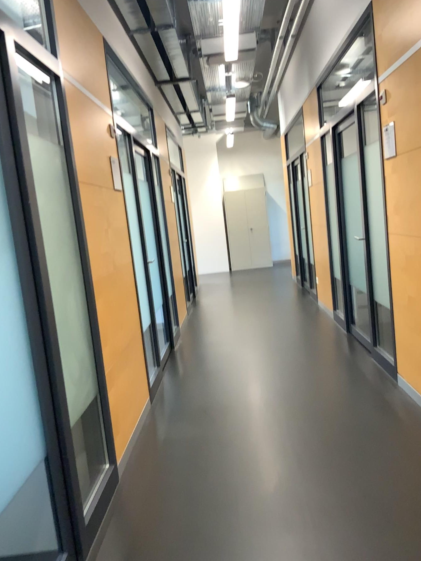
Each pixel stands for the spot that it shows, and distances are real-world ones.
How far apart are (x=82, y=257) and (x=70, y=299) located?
28 centimetres

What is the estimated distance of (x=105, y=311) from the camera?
279 cm

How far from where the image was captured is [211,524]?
2.18 metres

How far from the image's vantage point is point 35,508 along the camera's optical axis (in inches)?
83.3

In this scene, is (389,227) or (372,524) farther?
(389,227)

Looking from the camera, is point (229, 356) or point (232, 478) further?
point (229, 356)

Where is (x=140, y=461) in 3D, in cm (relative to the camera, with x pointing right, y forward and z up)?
(-40, 285, -103)

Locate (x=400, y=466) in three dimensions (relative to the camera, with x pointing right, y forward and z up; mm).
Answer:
(951, 2508, -928)

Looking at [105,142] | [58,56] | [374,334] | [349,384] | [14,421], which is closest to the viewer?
[14,421]

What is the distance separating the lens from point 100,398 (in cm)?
259

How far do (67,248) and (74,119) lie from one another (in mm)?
687

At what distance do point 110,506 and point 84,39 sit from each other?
2602 mm

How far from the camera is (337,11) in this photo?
13.7 ft

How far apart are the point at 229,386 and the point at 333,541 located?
6.47 feet

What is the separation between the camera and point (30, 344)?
1.85 meters

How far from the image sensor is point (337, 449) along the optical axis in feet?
8.98

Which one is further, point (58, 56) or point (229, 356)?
point (229, 356)

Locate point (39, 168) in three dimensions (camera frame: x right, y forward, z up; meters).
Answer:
(-0.76, 2.24, 0.50)

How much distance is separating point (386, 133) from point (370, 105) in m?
0.78

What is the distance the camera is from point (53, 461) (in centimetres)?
193

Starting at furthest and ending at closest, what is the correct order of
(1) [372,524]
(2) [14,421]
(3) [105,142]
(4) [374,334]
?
(4) [374,334] → (3) [105,142] → (1) [372,524] → (2) [14,421]

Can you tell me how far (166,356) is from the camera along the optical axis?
4653 millimetres

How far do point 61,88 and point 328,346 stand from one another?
3357 mm
